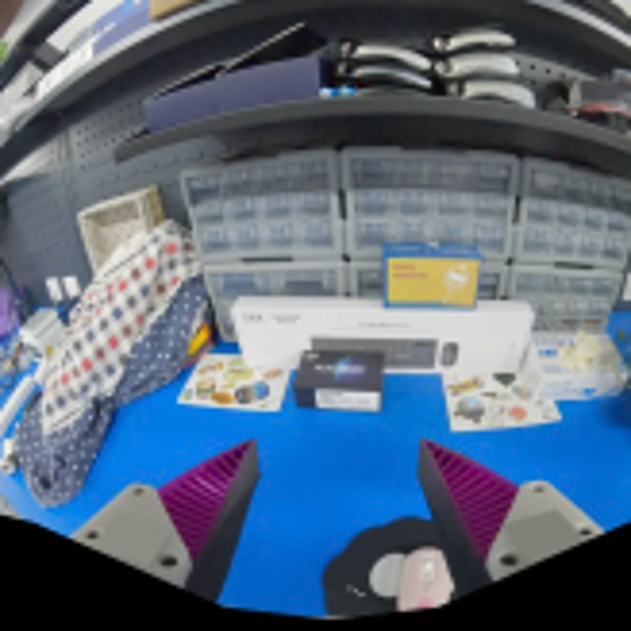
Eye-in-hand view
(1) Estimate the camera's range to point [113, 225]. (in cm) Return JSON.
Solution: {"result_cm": 80.0}
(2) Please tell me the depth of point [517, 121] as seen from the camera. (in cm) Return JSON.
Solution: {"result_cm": 27.5}
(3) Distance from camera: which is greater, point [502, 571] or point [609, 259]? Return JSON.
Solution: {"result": "point [609, 259]"}
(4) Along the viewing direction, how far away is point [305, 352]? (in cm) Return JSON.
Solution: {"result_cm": 60.8}
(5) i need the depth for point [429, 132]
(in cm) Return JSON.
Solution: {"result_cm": 57.2}
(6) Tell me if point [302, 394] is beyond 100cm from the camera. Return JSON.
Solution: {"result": false}
